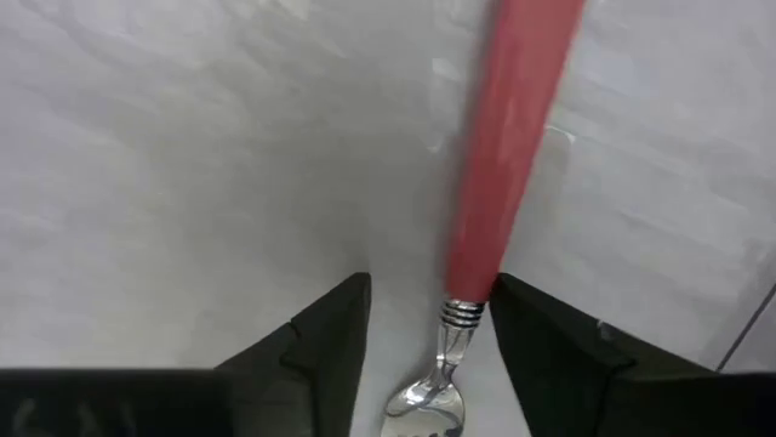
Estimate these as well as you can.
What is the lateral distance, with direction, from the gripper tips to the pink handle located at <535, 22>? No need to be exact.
2 centimeters to the right
